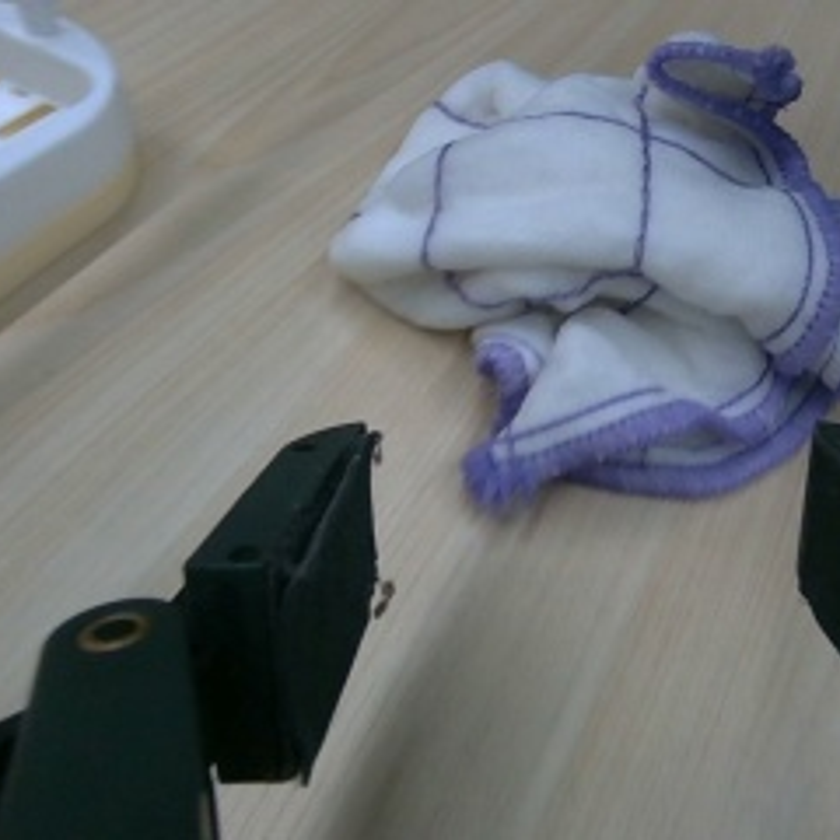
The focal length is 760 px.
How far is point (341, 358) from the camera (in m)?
0.171
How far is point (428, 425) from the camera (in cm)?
16.5
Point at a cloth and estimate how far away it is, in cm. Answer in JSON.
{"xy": [596, 218], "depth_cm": 15.2}
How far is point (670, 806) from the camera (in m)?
0.128
